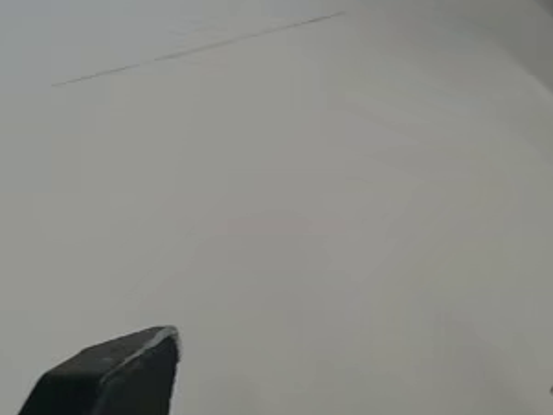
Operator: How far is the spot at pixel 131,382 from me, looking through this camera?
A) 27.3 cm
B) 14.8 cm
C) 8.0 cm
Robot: C) 8.0 cm
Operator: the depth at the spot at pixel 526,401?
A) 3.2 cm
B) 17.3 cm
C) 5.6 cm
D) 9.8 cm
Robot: B) 17.3 cm
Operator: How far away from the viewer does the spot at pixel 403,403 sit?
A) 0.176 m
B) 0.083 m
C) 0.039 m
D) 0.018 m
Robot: A) 0.176 m
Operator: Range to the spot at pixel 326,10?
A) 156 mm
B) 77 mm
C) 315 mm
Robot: C) 315 mm
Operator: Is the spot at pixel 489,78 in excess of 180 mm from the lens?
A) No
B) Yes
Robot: B) Yes
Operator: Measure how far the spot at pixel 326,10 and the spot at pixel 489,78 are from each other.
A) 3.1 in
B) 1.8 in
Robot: A) 3.1 in
